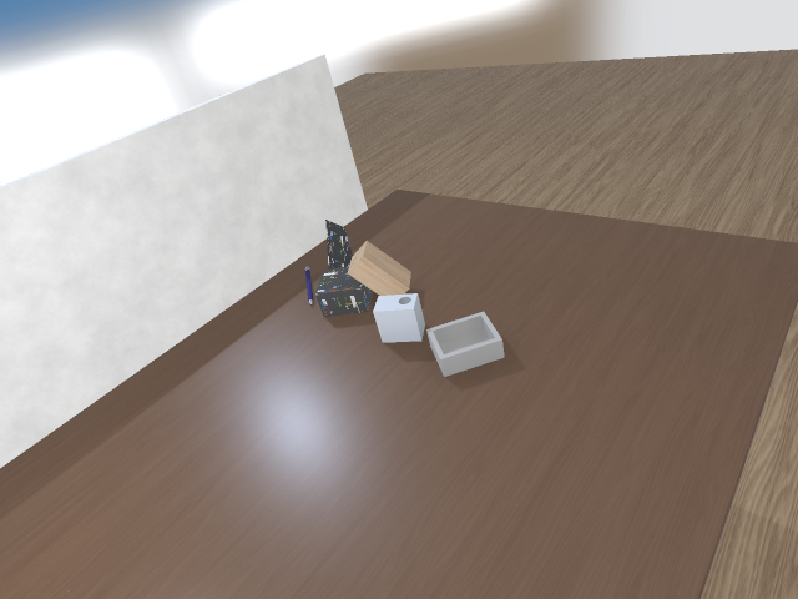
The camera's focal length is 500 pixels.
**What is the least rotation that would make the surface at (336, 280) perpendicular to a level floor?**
90°

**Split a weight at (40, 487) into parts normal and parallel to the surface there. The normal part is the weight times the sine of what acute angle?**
90°

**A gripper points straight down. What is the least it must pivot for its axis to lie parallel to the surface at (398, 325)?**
0°

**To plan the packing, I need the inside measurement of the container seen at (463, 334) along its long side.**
0.07 m

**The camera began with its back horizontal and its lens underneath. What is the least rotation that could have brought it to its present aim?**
55°

